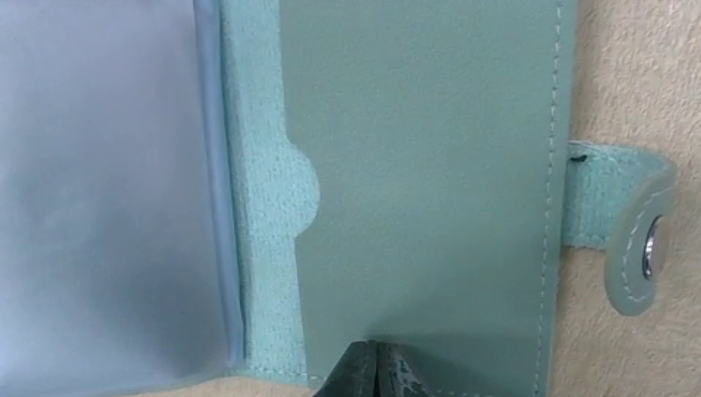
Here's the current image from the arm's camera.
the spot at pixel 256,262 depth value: 15.1 centimeters
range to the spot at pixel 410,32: 12.8 centimeters
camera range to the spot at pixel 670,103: 12.2 centimeters
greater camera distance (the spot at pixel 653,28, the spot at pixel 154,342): the spot at pixel 154,342
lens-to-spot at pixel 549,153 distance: 12.5 centimeters
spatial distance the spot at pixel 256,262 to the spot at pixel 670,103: 9.6 centimeters
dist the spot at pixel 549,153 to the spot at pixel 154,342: 9.7 centimeters
